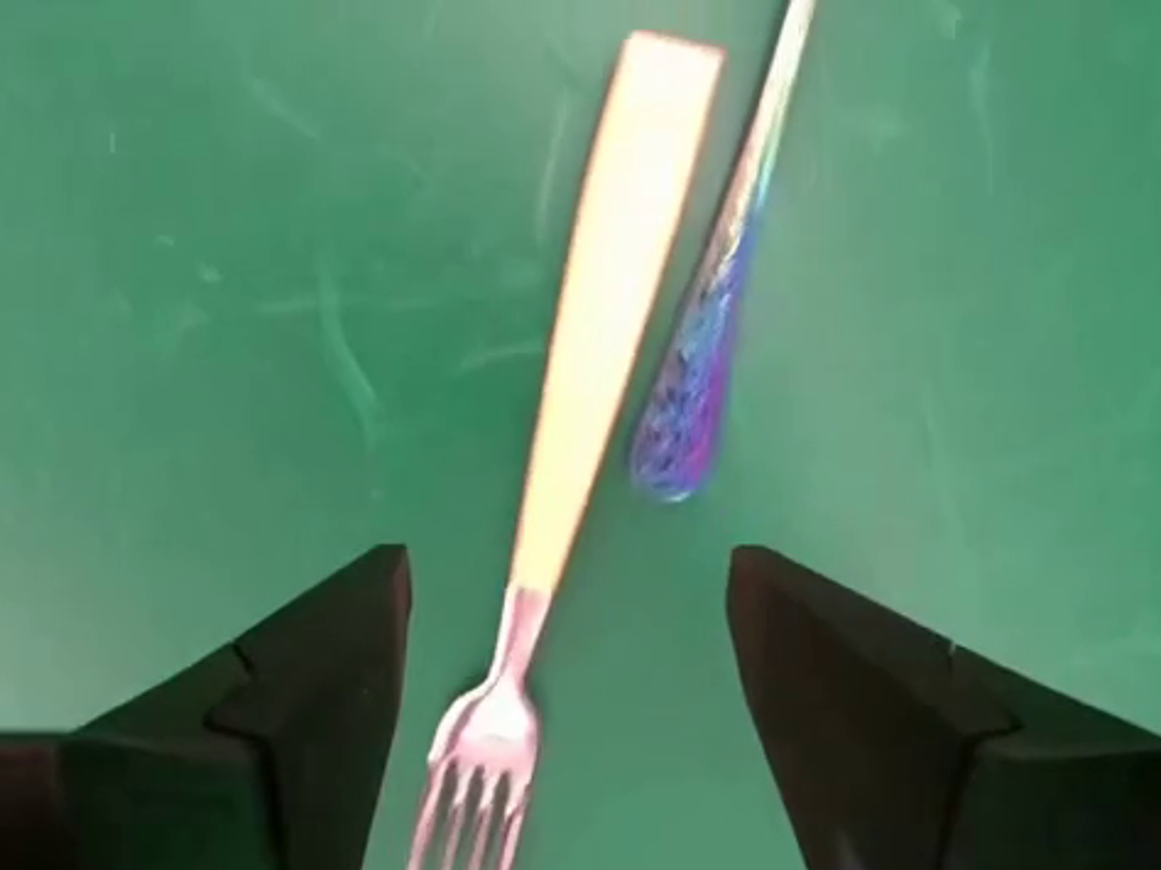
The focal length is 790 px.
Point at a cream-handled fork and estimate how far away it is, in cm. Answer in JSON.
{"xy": [481, 758], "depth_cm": 19.3}
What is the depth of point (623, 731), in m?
0.192
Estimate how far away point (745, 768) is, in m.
0.192
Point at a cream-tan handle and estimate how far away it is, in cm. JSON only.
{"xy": [667, 69], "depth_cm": 15.4}
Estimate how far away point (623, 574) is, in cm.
18.4
